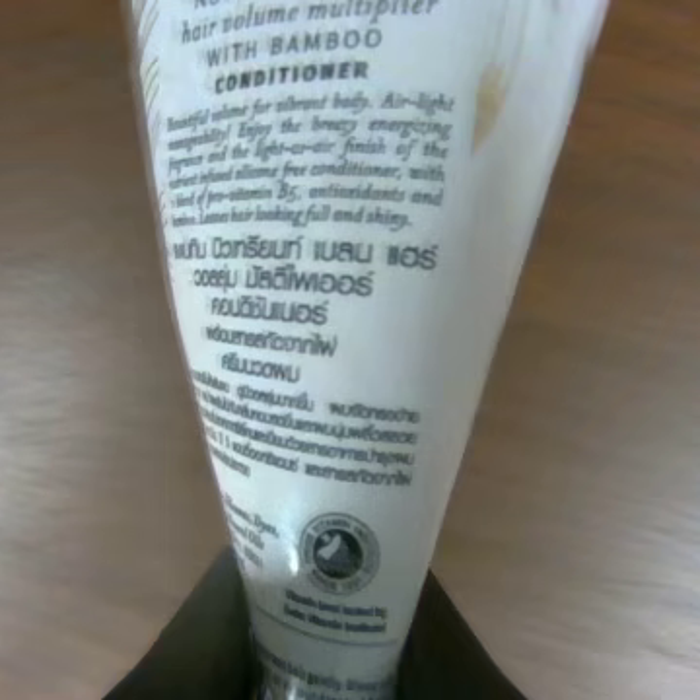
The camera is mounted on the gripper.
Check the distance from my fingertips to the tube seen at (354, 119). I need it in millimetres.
66 mm

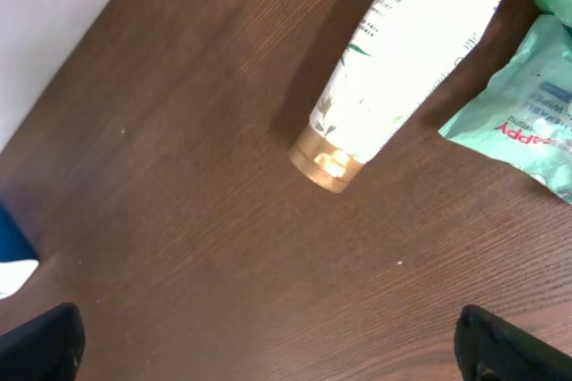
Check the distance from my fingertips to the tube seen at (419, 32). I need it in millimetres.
192 mm

